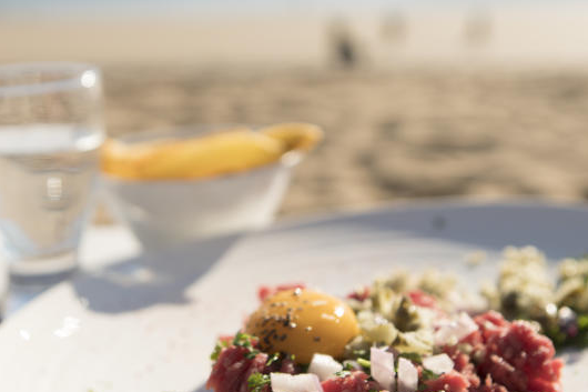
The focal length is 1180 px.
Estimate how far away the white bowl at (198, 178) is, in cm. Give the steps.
Opposite edges: (101, 157), (321, 138)
Real size ≈ 11.7 cm
Size in pixels = sqrt((321 - 101)^2 + (157 - 138)^2) = 221 px
Distance = focal length * real size / size in pixels = 1180 * 11.7 / 221 = 62.5 cm
